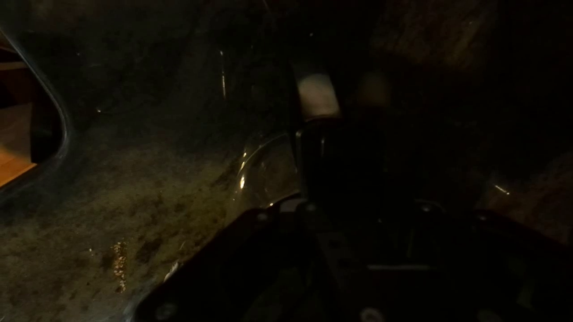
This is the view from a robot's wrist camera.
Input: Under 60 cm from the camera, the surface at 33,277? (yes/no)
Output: yes
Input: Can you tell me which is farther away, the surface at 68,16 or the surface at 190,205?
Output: surface at 190,205
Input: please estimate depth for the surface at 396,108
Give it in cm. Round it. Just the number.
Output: 33
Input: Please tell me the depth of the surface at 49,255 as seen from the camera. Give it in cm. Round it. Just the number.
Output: 36
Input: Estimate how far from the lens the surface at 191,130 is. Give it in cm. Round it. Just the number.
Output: 33
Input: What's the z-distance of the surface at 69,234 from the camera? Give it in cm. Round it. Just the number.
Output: 36
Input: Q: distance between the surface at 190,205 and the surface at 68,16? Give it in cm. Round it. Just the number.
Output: 20
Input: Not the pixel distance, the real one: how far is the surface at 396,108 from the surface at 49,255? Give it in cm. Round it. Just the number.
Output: 40
